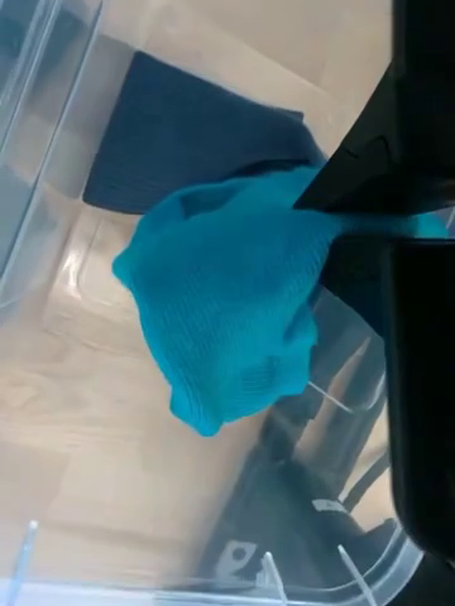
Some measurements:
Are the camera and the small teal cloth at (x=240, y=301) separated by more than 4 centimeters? yep
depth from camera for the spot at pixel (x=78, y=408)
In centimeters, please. I'd estimate 26.6 centimeters.
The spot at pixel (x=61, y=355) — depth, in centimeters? Roughly 25.3 centimeters from the viewpoint.
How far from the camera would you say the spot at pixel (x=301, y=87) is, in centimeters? Maybe 25.1 centimeters.
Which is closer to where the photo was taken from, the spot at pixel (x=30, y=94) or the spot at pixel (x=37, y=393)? The spot at pixel (x=30, y=94) is closer to the camera.
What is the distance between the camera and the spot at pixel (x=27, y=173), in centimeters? The spot at pixel (x=27, y=173) sits about 21.9 centimeters away.
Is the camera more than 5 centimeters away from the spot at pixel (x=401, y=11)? nope
